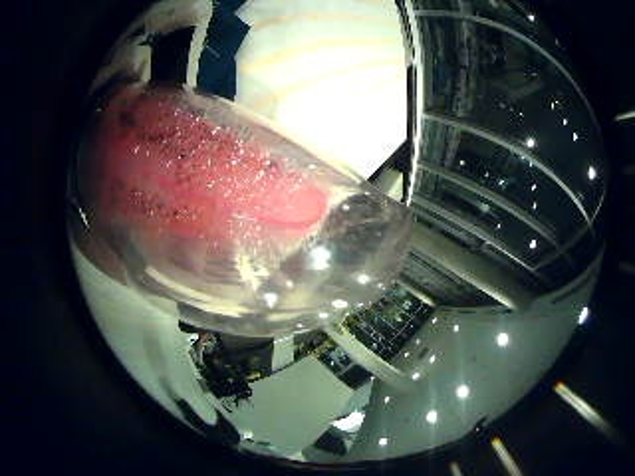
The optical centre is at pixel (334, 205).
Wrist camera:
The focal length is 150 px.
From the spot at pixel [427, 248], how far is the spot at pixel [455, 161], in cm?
277.9
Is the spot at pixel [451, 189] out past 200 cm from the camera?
yes
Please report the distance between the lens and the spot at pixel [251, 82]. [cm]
17.4
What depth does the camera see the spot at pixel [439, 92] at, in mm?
1585
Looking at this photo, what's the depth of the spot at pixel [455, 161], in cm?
358.0
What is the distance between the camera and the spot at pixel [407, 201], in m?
2.653
